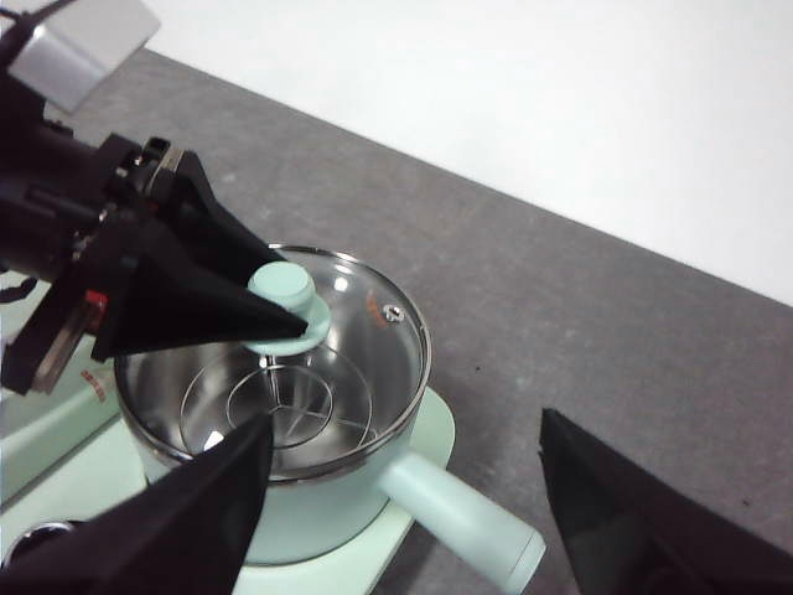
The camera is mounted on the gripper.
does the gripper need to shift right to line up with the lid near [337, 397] no
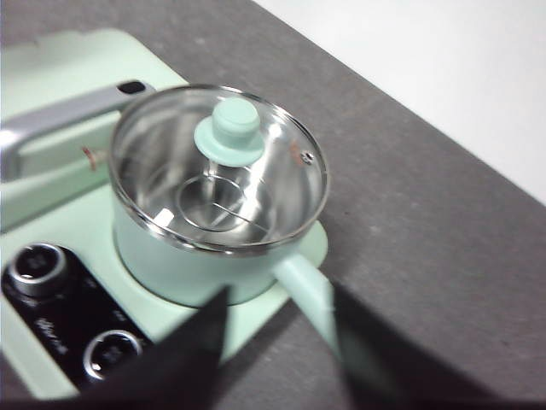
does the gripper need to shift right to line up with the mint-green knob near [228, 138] no
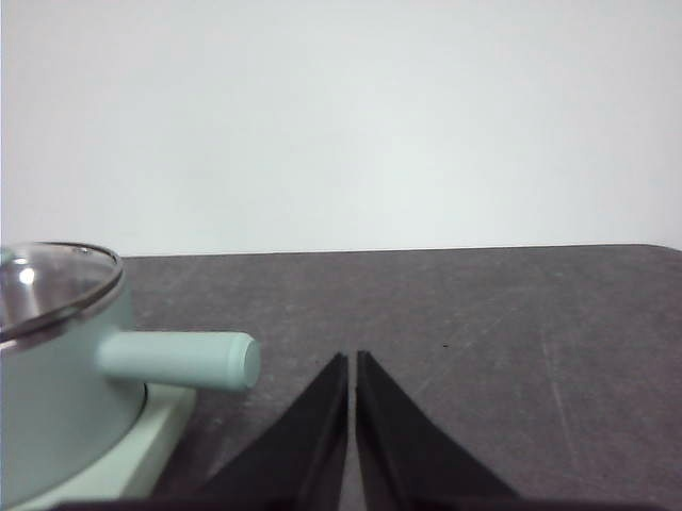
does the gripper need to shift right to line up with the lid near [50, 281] no
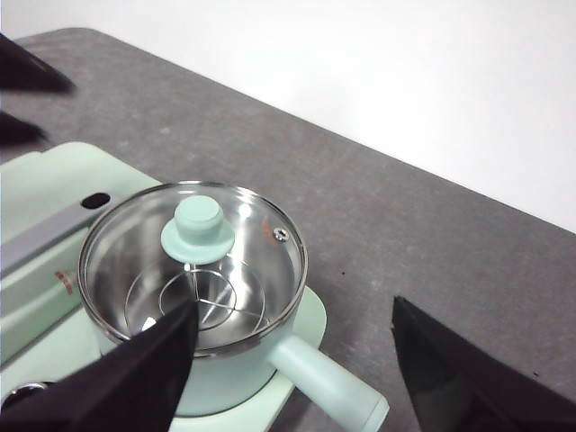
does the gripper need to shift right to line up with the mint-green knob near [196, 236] no
